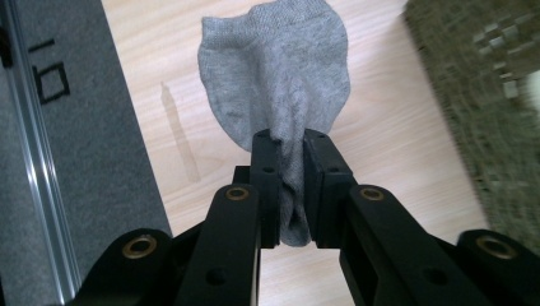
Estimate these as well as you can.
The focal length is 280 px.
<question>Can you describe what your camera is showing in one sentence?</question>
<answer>My black gripper's jaws are around a grey sock over a pale wooden surface, with a dark grey panel on the left and a greenish-brown woven item on the right.</answer>
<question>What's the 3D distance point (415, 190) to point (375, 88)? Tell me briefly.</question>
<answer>Estimated: 8.6 cm.</answer>
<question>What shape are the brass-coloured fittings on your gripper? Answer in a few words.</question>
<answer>Round, like rings</answer>
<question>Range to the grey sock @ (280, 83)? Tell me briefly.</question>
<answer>Looks like 11.7 cm.</answer>
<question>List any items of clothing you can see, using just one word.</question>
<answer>Sock</answer>
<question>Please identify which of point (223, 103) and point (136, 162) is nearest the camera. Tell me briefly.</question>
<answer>Should be point (223, 103).</answer>
